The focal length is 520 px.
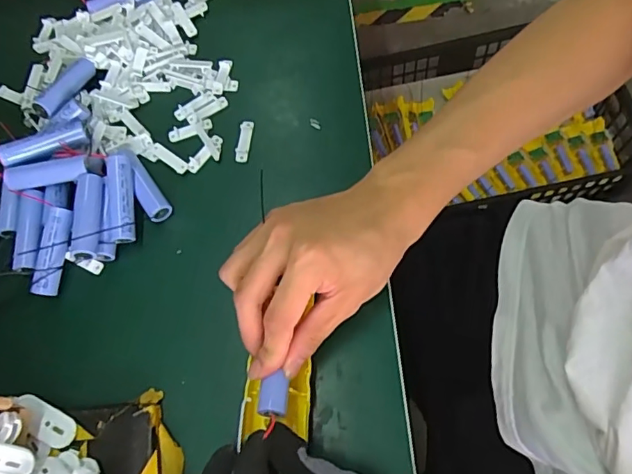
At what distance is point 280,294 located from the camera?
0.975 ft

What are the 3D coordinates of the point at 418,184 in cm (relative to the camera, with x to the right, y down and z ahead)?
(6.7, -3.4, 33.7)

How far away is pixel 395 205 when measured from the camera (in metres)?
0.328

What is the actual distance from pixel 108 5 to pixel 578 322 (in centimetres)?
46.4

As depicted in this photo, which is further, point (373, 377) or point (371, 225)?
point (373, 377)

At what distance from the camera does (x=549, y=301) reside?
17.81 inches

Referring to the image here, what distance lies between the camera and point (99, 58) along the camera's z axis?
43.6 centimetres

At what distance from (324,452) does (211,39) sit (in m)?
0.348

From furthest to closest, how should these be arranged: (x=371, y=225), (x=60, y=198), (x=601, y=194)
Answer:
(x=601, y=194) > (x=60, y=198) > (x=371, y=225)

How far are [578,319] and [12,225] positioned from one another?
426mm

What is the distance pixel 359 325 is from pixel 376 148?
0.856m

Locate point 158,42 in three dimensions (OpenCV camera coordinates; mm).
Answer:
(-136, -168, 444)

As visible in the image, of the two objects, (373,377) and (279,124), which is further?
(279,124)

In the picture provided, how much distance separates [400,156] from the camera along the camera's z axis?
0.347 metres

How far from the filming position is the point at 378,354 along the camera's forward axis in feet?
1.162

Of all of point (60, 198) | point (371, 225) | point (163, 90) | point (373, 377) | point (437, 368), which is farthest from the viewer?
point (437, 368)

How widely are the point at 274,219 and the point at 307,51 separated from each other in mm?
196

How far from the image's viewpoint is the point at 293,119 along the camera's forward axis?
0.429 meters

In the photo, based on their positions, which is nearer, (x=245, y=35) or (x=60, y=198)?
(x=60, y=198)

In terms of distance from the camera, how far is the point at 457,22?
1.310 meters

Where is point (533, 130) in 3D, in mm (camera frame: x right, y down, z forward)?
(151, -74, 359)

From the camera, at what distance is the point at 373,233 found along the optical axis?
0.314m

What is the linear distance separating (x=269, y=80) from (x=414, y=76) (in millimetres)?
852
